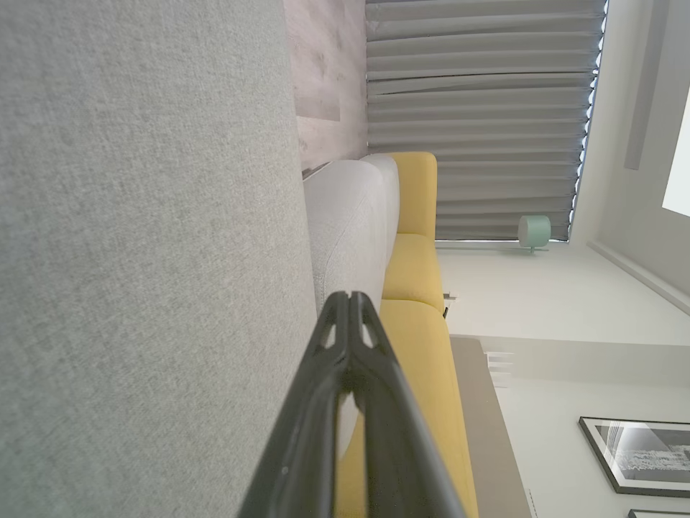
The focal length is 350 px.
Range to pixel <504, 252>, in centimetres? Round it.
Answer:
332cm.
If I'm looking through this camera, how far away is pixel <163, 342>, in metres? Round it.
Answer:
0.15m.
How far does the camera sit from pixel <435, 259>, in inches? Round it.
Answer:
95in.
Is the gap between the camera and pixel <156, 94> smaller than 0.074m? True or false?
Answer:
False.
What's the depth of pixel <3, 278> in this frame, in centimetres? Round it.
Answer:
9cm.
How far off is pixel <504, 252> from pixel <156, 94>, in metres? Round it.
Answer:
3.55m.
